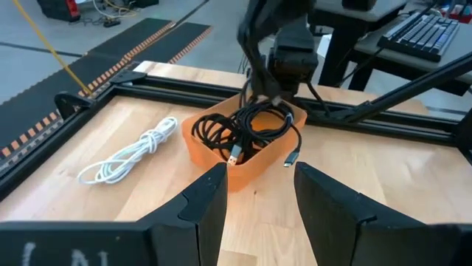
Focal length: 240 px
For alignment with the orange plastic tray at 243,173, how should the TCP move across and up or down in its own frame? left: 3 millimetres, down: 106 millimetres
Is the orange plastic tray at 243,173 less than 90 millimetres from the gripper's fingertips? no
